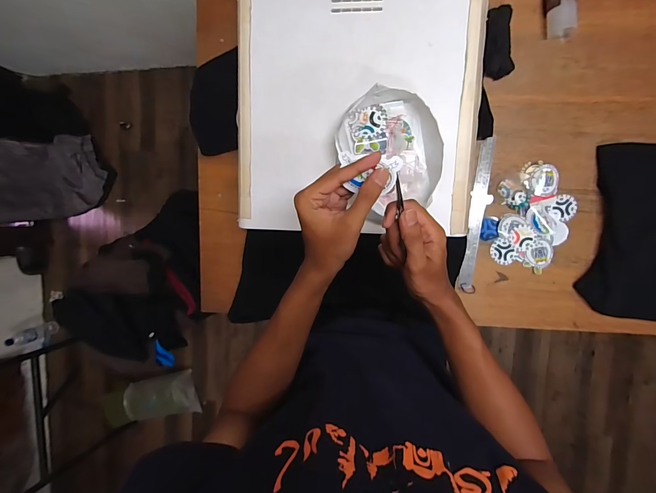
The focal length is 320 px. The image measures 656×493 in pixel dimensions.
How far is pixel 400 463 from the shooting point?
28.0 centimetres

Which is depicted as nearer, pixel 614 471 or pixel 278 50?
pixel 278 50

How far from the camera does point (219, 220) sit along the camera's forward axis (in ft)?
2.48

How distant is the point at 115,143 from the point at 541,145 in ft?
5.99

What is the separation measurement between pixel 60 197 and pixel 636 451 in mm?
2937

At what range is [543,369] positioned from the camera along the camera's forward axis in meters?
1.47

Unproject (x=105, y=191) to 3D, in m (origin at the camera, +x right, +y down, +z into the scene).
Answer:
(-1.120, -0.278, 1.614)

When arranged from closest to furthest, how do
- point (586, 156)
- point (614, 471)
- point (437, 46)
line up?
point (437, 46) < point (586, 156) < point (614, 471)

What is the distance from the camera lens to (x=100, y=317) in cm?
77.7

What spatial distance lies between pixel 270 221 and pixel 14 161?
5.358 feet

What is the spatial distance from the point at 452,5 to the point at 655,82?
0.47m

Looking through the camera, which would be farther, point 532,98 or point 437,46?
point 532,98

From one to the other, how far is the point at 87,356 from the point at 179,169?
3.352 ft

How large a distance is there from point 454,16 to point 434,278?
0.42m

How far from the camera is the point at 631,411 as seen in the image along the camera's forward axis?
1.43 m

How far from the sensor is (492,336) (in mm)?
1478

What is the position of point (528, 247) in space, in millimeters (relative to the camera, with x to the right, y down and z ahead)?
(423, 3, 675)

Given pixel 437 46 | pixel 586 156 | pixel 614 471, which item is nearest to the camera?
pixel 437 46

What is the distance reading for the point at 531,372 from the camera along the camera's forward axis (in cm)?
147.1

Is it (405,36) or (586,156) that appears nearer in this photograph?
(405,36)

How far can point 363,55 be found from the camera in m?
0.53

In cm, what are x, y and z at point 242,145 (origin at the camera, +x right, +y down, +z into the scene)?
(-15.2, -17.8, 56.5)

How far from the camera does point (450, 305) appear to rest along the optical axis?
38.2 cm
